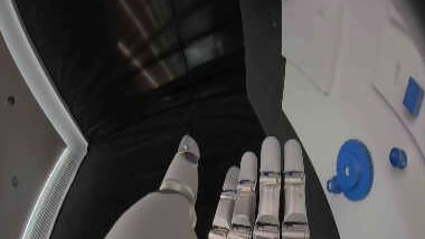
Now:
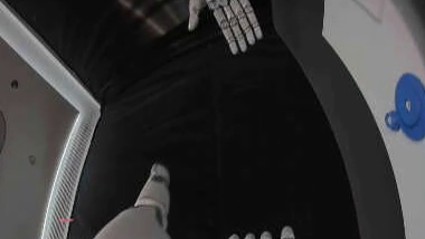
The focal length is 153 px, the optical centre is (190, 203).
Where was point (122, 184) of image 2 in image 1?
[100, 227]
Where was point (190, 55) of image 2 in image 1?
[175, 112]
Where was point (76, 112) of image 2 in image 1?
[64, 145]
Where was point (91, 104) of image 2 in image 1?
[79, 140]
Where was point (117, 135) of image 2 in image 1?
[100, 178]
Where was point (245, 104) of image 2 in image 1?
[219, 164]
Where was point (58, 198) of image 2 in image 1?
[36, 226]
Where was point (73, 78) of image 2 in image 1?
[65, 111]
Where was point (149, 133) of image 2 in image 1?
[130, 182]
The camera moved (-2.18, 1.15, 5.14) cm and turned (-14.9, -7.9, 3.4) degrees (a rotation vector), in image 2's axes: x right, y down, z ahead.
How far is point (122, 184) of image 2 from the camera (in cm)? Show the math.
Match in image 1: (100, 227)
Lens distortion: too large to triangulate
Depth ≈ 105.2 cm
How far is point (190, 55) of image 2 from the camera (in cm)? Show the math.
Match in image 1: (175, 112)
Lens distortion: too large to triangulate
Depth ≈ 102.1 cm
